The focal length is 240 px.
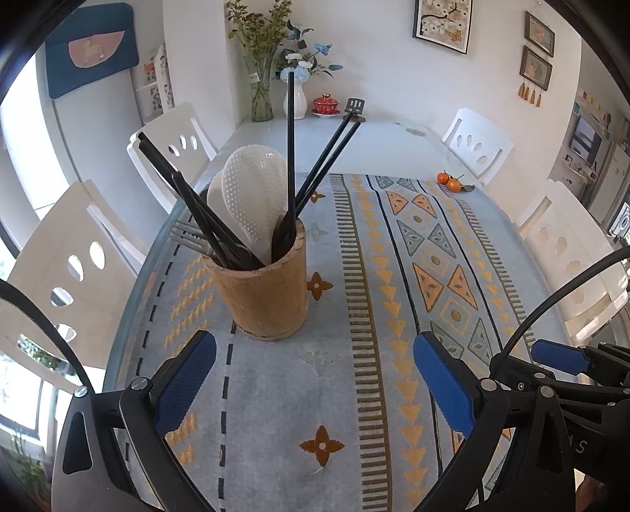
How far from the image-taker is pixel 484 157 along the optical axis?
0.624 m

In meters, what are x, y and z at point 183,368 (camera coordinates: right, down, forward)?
(-0.050, 0.041, 0.079)

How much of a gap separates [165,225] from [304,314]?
0.332 meters

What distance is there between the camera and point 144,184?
983 mm

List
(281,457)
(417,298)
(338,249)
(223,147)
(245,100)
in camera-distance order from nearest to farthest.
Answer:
(281,457) → (417,298) → (338,249) → (223,147) → (245,100)

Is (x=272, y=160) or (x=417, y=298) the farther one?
(x=417, y=298)

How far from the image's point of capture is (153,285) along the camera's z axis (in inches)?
12.50

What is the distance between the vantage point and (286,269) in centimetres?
19.8

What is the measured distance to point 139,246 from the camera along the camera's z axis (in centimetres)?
44.9

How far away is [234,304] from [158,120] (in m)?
0.618

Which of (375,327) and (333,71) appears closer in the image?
(375,327)

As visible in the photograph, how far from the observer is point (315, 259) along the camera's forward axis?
356 millimetres

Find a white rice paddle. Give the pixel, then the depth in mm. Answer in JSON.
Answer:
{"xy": [254, 196], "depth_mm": 194}

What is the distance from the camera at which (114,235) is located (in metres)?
0.388

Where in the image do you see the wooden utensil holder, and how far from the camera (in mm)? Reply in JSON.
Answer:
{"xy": [261, 294], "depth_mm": 205}

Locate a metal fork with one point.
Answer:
(189, 237)

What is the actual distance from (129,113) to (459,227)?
1337 millimetres

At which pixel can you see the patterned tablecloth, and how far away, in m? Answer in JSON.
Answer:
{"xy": [393, 315], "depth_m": 0.296}

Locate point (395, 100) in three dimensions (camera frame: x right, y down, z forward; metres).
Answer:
(0.373, -0.721, 0.850)

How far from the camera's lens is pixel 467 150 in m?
0.711
